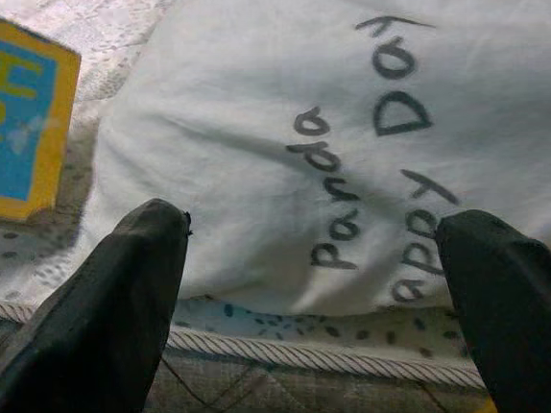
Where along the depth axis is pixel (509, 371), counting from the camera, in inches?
2.9 in, roughly.
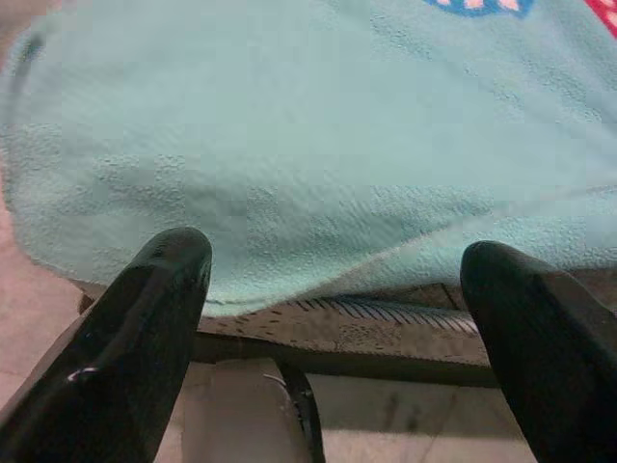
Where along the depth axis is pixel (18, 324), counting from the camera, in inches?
19.6 in, roughly.
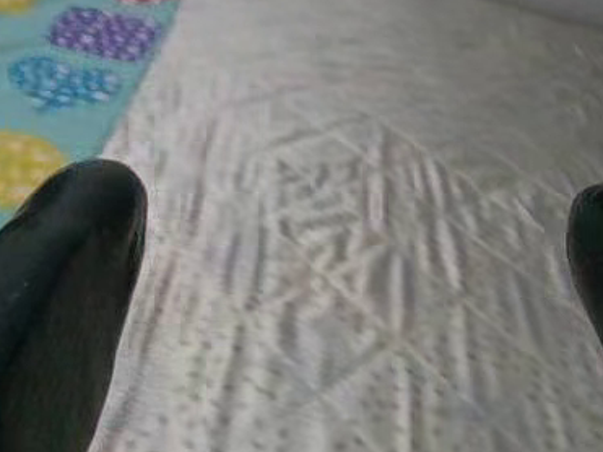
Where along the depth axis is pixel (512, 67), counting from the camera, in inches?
45.2 in, roughly.
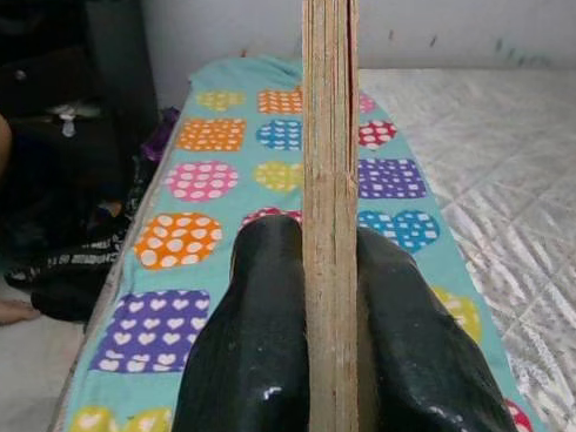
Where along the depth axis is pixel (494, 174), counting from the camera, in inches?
33.2 in, roughly.
